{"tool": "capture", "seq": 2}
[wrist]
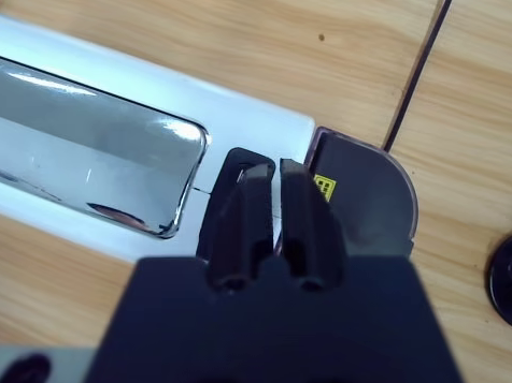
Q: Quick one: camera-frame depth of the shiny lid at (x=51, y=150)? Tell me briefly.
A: 13.6 centimetres from the camera.
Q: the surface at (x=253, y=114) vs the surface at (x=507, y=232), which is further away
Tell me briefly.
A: The surface at (x=507, y=232) is more distant.
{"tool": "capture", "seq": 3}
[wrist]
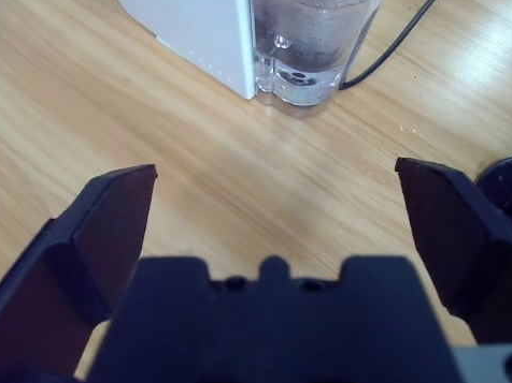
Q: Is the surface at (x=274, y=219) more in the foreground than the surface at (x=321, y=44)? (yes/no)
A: no
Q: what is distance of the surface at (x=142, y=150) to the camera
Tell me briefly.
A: Roughly 31.3 centimetres from the viewpoint.
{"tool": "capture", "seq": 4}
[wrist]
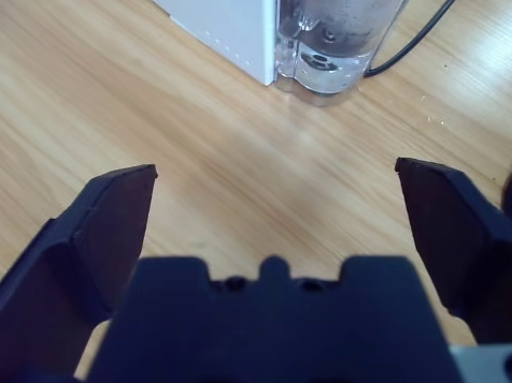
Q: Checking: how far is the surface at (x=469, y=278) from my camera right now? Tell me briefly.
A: Estimated at 7.7 centimetres.
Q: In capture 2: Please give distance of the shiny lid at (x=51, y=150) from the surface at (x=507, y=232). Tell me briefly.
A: They're about 40.6 centimetres apart.
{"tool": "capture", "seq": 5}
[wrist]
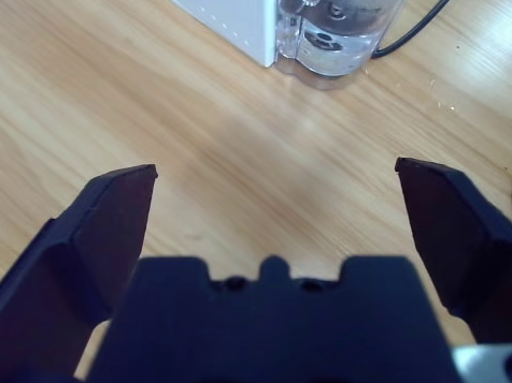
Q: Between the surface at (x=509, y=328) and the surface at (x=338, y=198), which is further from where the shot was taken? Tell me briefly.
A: The surface at (x=338, y=198) is the farther one.
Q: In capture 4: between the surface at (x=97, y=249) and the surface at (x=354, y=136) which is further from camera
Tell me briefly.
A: The surface at (x=354, y=136) is the more distant one.
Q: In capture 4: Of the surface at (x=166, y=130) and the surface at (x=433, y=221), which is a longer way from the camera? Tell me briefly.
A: Probably the surface at (x=166, y=130).
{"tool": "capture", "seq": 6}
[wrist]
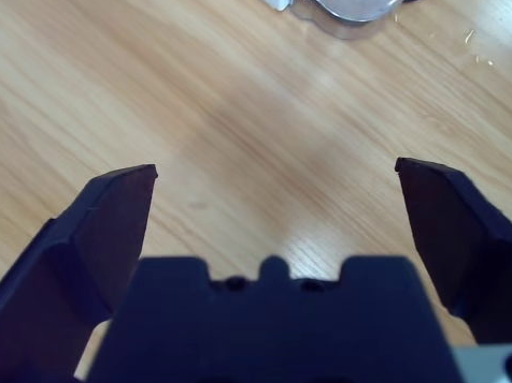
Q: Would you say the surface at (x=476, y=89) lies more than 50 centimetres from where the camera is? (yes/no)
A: no
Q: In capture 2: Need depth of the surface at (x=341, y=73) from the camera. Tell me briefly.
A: Roughly 33.9 centimetres.
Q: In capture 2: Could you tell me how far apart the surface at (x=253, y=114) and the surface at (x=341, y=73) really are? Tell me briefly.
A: roughly 23.9 centimetres
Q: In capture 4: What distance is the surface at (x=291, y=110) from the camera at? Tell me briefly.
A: Around 29.6 centimetres.
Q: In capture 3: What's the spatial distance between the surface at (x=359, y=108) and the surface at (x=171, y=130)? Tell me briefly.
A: That's roughly 19.0 centimetres.
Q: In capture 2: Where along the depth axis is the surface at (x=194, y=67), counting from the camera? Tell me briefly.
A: 35.3 centimetres, roughly.
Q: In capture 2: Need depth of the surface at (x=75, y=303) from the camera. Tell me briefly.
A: It's roughly 36.7 centimetres from the lens.
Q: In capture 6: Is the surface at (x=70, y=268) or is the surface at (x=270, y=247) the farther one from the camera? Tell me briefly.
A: The surface at (x=270, y=247) sits farther back.
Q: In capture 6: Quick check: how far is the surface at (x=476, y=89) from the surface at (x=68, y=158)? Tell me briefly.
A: Close to 31.0 centimetres.
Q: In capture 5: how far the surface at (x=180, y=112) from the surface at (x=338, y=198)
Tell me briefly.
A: They're about 15.4 centimetres apart.
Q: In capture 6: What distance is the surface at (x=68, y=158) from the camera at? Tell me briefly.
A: Estimated at 24.3 centimetres.
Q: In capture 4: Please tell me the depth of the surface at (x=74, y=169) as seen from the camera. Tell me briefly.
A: Close to 29.0 centimetres.
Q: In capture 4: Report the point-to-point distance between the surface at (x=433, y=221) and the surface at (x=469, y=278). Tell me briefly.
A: It's about 2.1 centimetres.
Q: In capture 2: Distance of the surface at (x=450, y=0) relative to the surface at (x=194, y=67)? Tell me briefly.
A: I'd say 28.6 centimetres.
